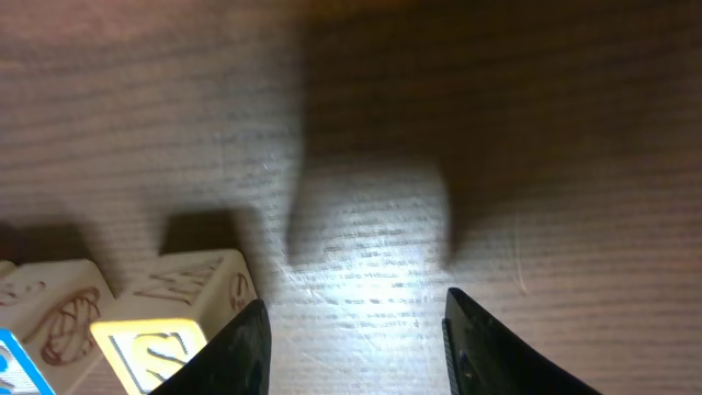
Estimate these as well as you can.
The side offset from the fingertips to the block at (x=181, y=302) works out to 0.042m to the left.
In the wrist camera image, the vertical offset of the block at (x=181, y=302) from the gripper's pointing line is 0.009m up.
